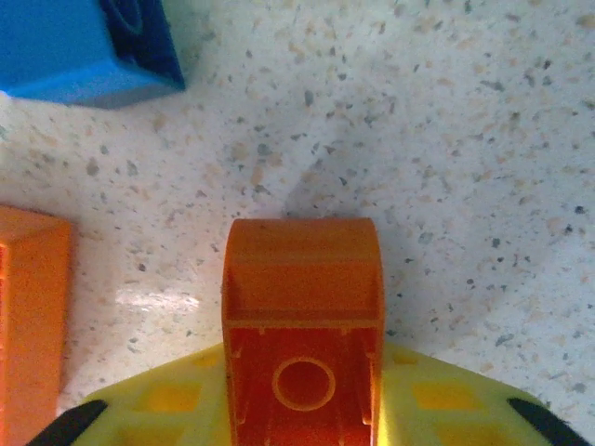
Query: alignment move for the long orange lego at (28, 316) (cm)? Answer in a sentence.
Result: Move 6.2 centimetres to the left and 1.8 centimetres up.
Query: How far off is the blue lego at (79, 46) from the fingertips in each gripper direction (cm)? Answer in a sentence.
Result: It's 3.4 centimetres to the left, 7.2 centimetres up and 0.8 centimetres back.
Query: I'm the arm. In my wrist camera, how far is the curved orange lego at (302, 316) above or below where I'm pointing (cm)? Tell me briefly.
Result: Looks like 2.5 centimetres up.
